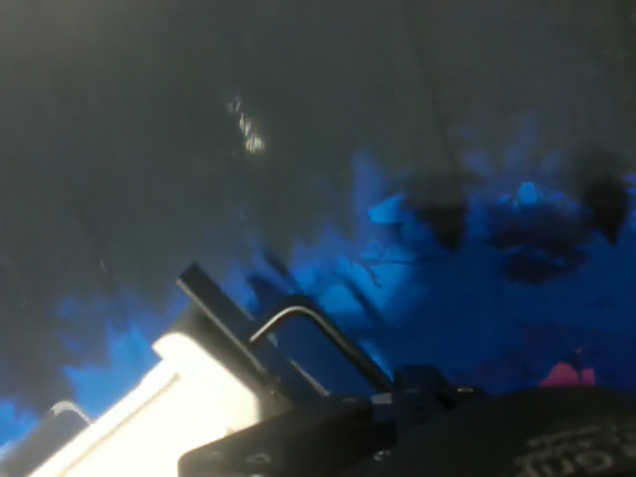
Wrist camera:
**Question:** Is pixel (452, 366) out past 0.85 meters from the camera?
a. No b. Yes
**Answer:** a. No

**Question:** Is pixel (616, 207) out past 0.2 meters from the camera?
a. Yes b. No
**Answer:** a. Yes

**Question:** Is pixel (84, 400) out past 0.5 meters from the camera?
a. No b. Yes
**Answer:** a. No

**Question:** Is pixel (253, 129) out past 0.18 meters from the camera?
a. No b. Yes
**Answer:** b. Yes

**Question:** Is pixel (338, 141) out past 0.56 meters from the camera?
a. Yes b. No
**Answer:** b. No

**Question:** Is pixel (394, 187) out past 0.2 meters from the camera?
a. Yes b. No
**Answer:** a. Yes

